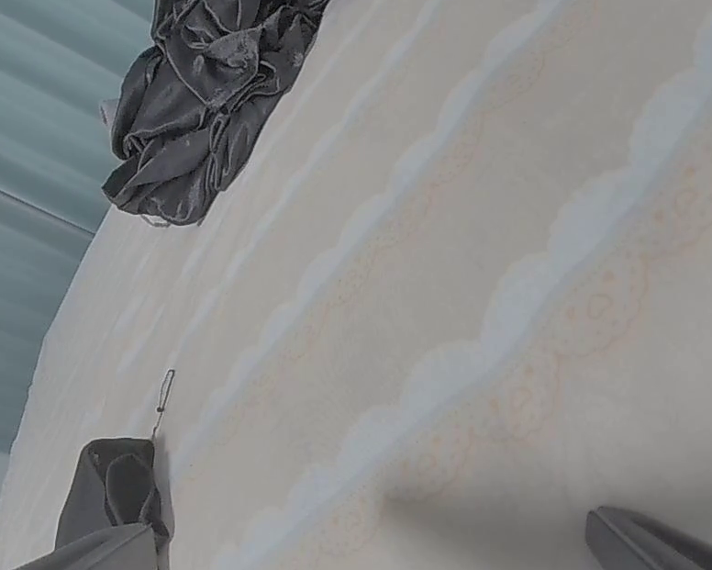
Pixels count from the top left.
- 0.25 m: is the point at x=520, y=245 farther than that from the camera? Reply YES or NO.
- NO
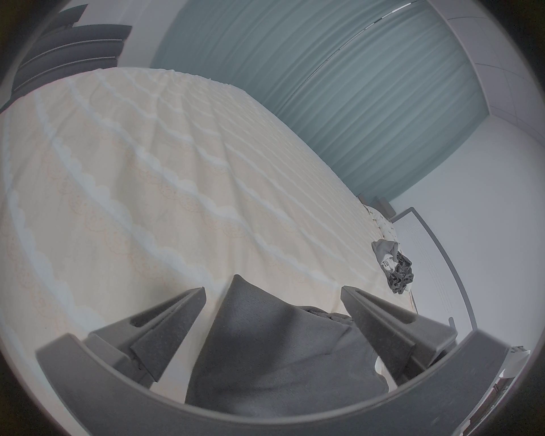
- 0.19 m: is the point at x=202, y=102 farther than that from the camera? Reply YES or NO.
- YES
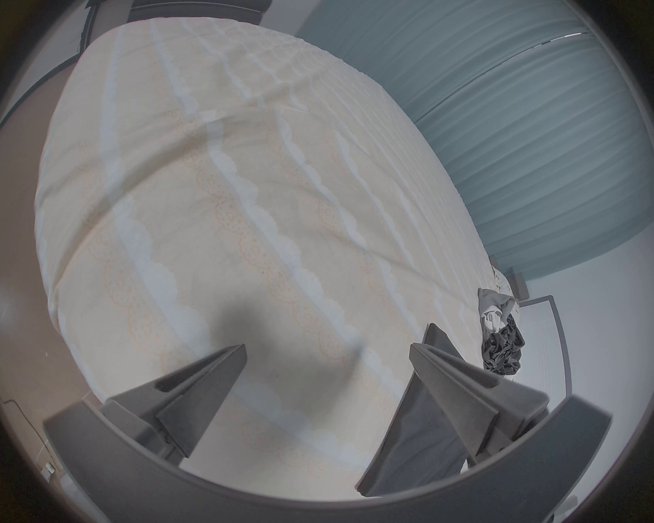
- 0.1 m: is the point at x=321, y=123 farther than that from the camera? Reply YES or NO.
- YES
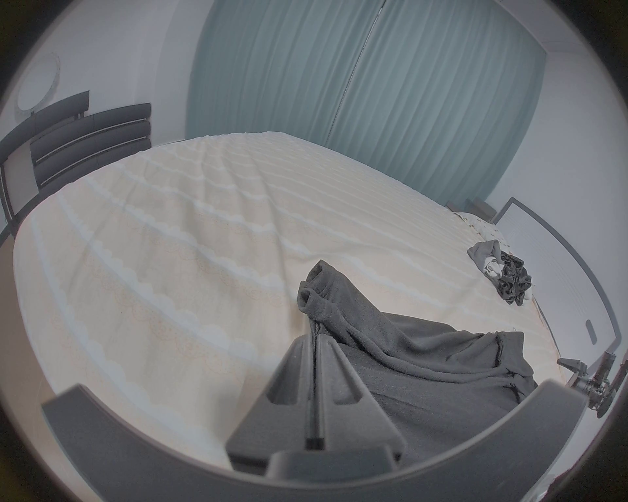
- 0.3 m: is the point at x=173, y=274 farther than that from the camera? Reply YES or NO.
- NO
